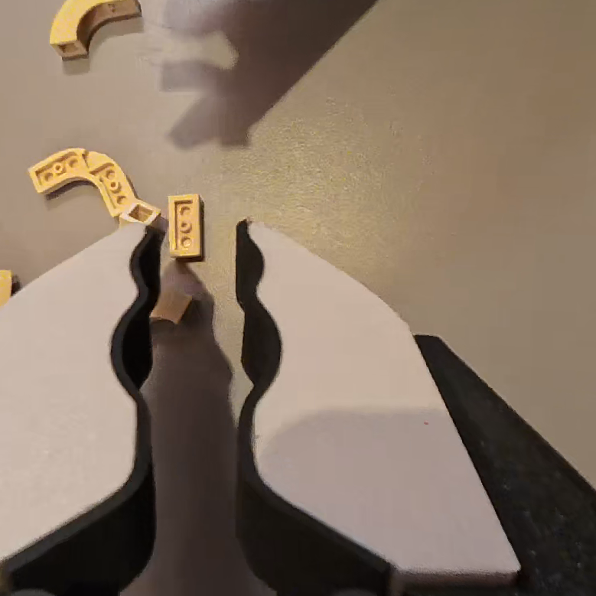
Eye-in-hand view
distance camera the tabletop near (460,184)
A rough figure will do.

~157 mm.

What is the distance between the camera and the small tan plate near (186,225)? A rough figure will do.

~156 mm.

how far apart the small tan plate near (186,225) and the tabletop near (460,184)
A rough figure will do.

~68 mm.

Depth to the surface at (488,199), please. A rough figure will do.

~157 mm.

